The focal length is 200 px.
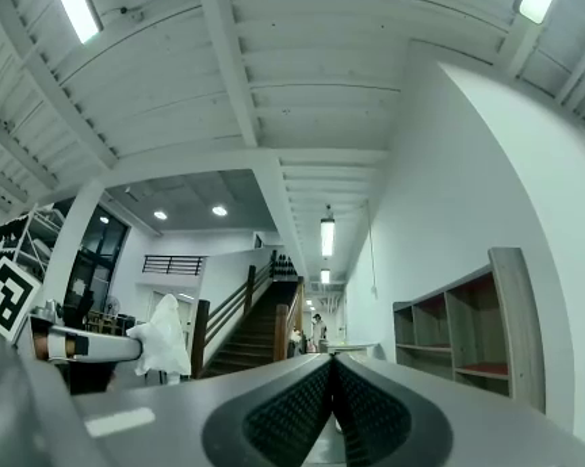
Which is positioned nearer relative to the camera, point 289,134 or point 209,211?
point 289,134

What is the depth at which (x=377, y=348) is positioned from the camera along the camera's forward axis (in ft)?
5.972

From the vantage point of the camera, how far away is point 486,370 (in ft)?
1.085

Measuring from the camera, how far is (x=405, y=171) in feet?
4.356

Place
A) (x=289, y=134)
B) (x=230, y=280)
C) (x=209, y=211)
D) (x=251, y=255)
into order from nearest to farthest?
(x=289, y=134) → (x=230, y=280) → (x=251, y=255) → (x=209, y=211)

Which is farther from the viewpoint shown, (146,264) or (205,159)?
(146,264)

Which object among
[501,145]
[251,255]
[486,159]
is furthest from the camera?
[251,255]

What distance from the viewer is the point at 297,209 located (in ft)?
9.955

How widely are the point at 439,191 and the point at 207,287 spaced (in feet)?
12.247

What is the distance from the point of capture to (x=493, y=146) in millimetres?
474

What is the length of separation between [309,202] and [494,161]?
2452 mm

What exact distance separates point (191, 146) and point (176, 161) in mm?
215

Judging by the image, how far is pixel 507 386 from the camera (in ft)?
0.948

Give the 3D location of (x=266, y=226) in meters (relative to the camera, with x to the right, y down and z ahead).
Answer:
(-0.976, -0.255, 7.688)

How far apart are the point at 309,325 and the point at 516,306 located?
20.706 ft

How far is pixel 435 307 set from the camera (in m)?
0.800

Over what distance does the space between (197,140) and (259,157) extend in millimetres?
763

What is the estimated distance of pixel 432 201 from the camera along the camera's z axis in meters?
0.930

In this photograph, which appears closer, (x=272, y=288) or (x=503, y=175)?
(x=503, y=175)

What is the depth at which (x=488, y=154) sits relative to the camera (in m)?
0.506

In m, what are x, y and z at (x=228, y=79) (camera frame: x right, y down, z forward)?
(-0.511, -1.130, 1.361)

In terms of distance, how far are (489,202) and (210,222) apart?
822.4cm

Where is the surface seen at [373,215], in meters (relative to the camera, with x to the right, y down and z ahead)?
(0.953, -0.227, 2.321)
